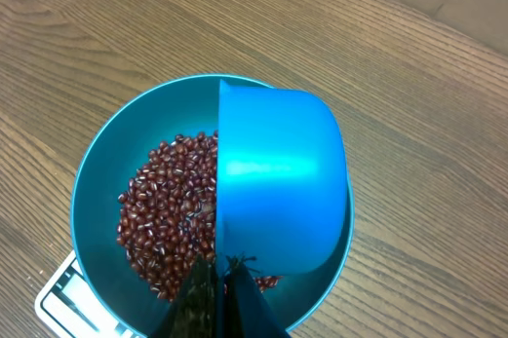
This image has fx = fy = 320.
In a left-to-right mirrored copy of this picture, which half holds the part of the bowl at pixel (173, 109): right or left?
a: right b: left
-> a
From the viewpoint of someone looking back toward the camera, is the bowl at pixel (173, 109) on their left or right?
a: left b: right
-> b
